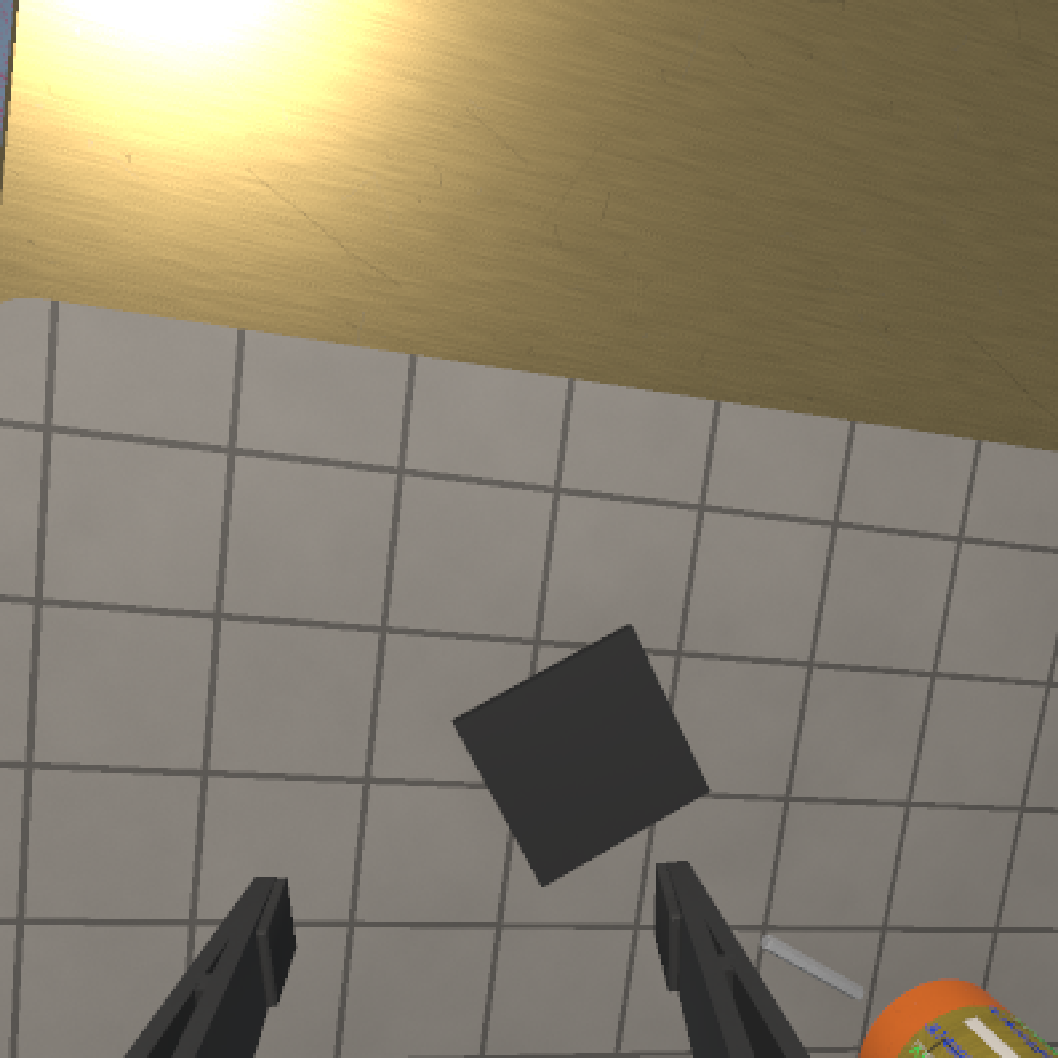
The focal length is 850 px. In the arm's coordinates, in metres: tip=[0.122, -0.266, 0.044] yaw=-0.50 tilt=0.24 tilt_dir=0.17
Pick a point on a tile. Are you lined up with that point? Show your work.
Tile: pixel (582, 755)
Where the gripper would land: (426, 737)
Error right in the image: about 0.048 m
Error up in the image: about -0.009 m
Image right, in the arm's axes = (cos(yaw), sin(yaw)) = (cos(-0.50), sin(-0.50)) = (0.878, -0.479)
Image up, in the arm's axes = (-sin(yaw), cos(yaw)) = (0.479, 0.878)
Move = error right * image right + error up * image up = 0.048 * (0.878, -0.479) + (-0.009) * (0.479, 0.878) = (0.038, -0.031) m
Goal = tip + move = (0.122, -0.266) + (0.038, -0.031) = (0.160, -0.297) m
Distance to move = sqrt(0.038^2 + (-0.031)^2) = 0.049 m
Lined up (within 0.02 m)? 0.049 >= 0.02, so no
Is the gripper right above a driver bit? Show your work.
Driver bit: pixel (811, 966)
Where the gripper would land: (426, 737)
Error right in the image: about 0.127 m
Error up in the image: about -0.095 m
Image right, in the arm's axes = (cos(yaw), sin(yaw)) = (cos(-0.50), sin(-0.50)) = (0.878, -0.479)
Image up, in the arm's axes = (-sin(yaw), cos(yaw)) = (0.479, 0.878)
Move = error right * image right + error up * image up = 0.127 * (0.878, -0.479) + (-0.095) * (0.479, 0.878) = (0.066, -0.144) m
Goal = tip + move = (0.122, -0.266) + (0.066, -0.144) = (0.188, -0.410) m
Distance to move = sqrt(0.066^2 + (-0.144)^2) = 0.158 m
Lined up (within 0.02 m)? 0.158 >= 0.02, so no
